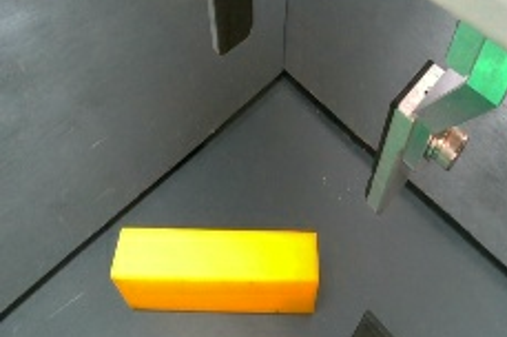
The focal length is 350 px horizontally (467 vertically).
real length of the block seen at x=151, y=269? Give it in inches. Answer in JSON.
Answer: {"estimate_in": 5.8}
